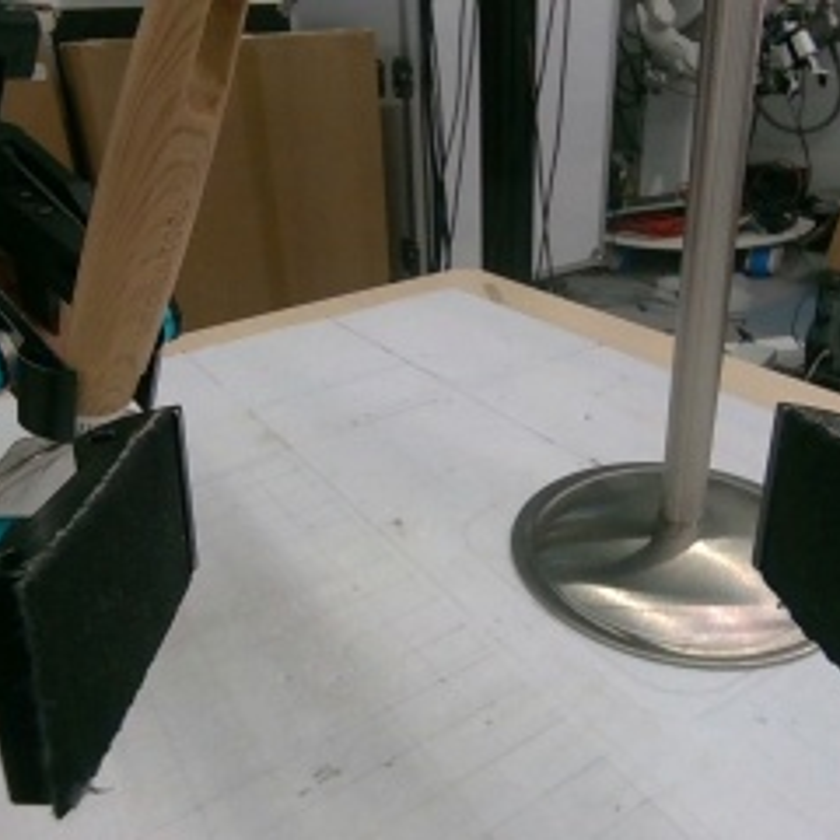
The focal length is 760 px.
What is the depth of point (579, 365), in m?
0.543
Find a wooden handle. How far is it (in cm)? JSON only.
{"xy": [180, 61], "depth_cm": 13.6}
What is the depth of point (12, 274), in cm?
25.3
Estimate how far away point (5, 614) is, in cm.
6.0
